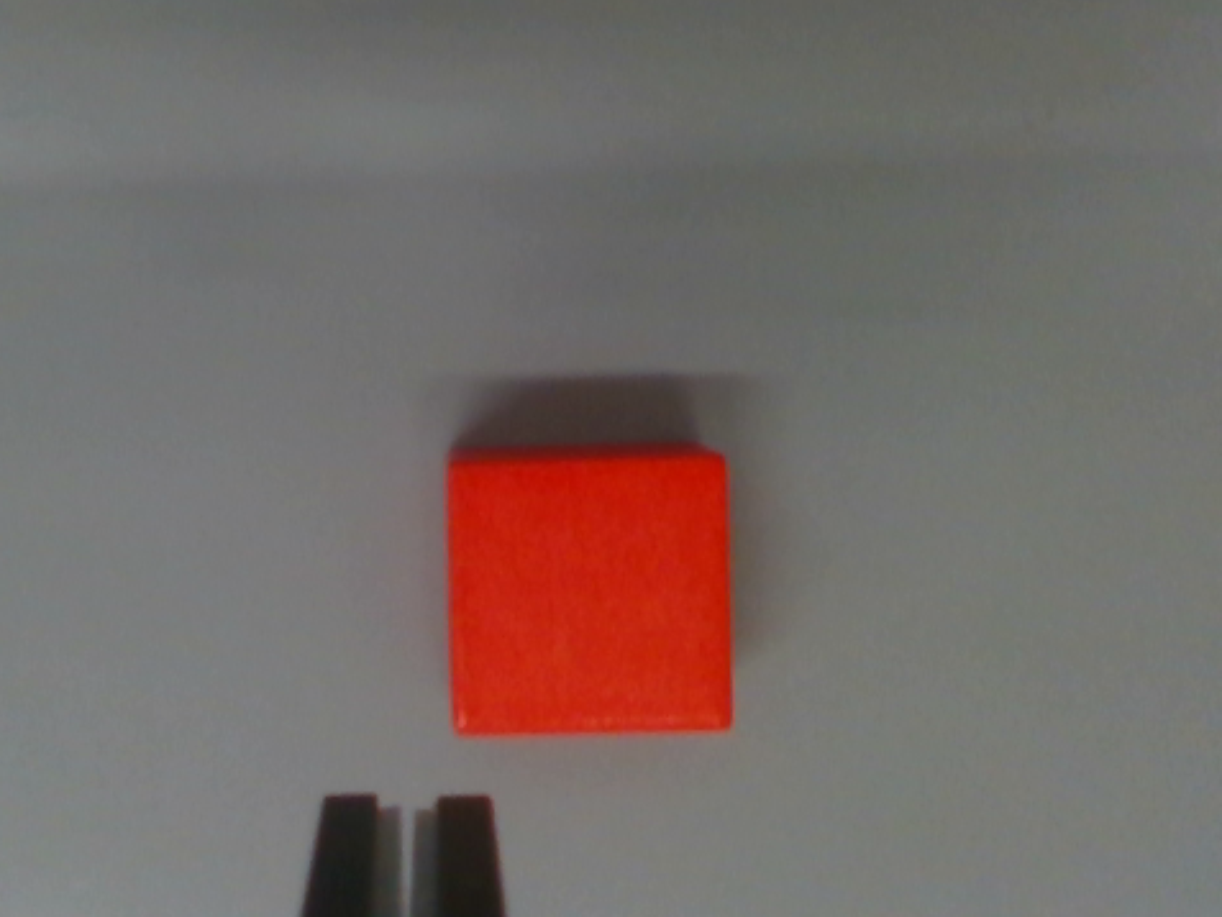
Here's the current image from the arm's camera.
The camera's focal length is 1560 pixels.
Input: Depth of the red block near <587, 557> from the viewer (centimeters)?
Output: 25.0 cm
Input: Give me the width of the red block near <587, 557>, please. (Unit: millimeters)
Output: 44 mm
